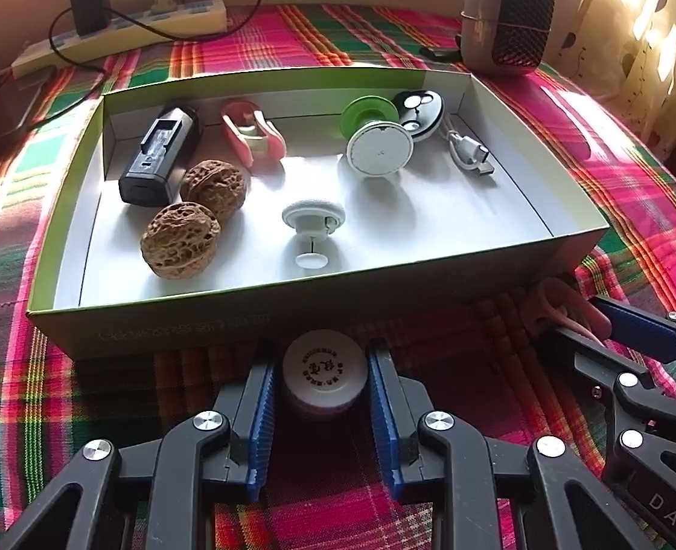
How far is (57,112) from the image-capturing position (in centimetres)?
21.6

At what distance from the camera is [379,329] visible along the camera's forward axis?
0.467ft

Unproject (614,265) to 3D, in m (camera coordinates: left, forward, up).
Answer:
(-0.167, 0.179, 0.003)

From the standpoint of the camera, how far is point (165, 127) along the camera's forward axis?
16.9 centimetres

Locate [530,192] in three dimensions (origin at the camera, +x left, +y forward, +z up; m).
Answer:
(-0.115, 0.196, 0.047)

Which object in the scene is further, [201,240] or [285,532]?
[201,240]

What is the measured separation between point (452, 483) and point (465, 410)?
0.230ft

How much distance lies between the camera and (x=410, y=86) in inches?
8.66

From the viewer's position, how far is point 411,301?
5.47 inches

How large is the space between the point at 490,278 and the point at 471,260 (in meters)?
0.024

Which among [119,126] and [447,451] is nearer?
[447,451]

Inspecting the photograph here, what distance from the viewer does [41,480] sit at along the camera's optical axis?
0.284 feet

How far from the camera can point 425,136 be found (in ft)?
0.656

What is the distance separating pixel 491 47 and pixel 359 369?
1.085 feet

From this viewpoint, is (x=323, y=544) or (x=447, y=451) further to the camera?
(x=323, y=544)

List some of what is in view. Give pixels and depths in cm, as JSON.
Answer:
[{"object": "white jar", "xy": [325, 370], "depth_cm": 11.2}]

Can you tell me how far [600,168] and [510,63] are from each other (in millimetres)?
145

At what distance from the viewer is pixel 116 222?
0.155 meters
